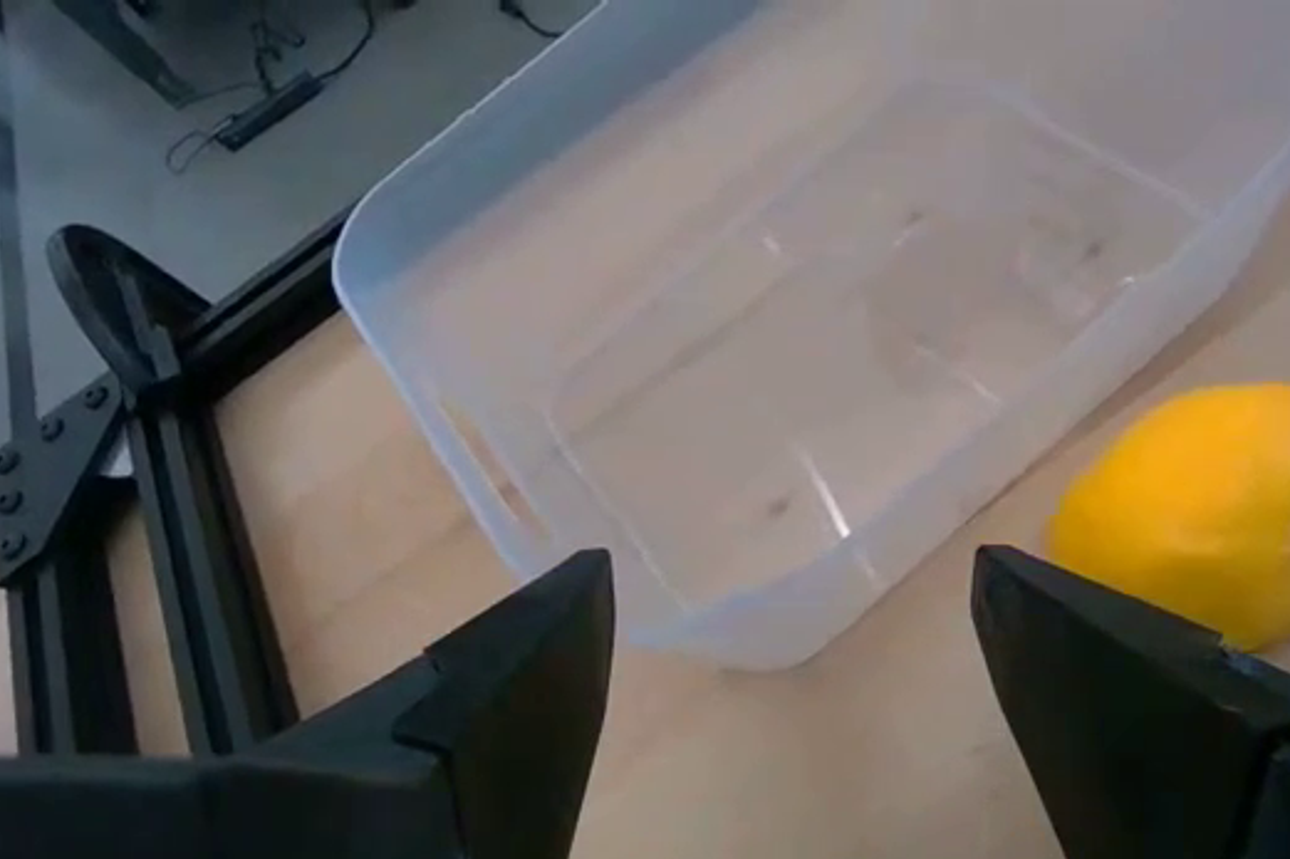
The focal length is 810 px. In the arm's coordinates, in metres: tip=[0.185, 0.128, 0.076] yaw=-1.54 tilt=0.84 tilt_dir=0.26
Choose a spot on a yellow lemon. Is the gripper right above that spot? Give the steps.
Yellow lemon: pixel (1234, 518)
Spot straight below the gripper: (856, 701)
Gap right in the image ≈ 0.074 m
Gap up in the image ≈ 0.021 m
Image right, in the arm's axes = (cos(yaw), sin(yaw)) = (cos(-1.54), sin(-1.54)) = (0.031, -1.000)
Image up, in the arm's axes = (-sin(yaw), cos(yaw)) = (1.000, 0.031)
Move = gap right * image right + gap up * image up = 0.074 * (0.031, -1.000) + 0.021 * (1.000, 0.031) = (0.023, -0.073) m
Target = tip + move = (0.185, 0.128) + (0.023, -0.073) = (0.208, 0.055) m
Distance to move = sqrt(0.023^2 + (-0.073)^2) = 0.077 m
Lined up (within 0.02 m)? 0.077 >= 0.02, so no
